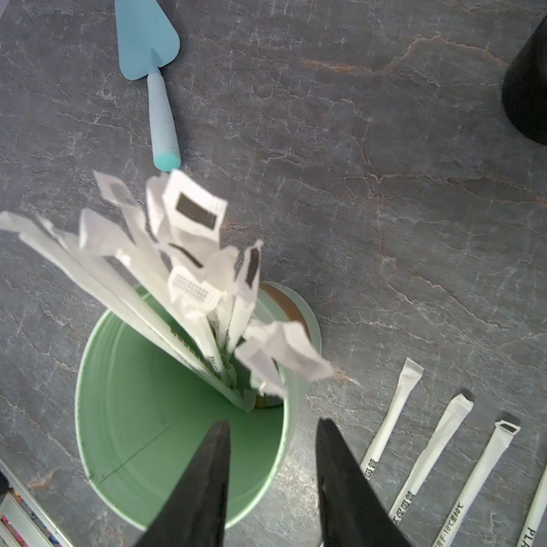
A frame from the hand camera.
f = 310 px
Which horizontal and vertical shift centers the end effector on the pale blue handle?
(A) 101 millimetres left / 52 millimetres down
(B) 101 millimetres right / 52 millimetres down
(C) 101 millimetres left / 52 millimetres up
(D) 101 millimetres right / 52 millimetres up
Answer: C
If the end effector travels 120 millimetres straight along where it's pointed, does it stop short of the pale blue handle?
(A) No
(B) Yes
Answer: B
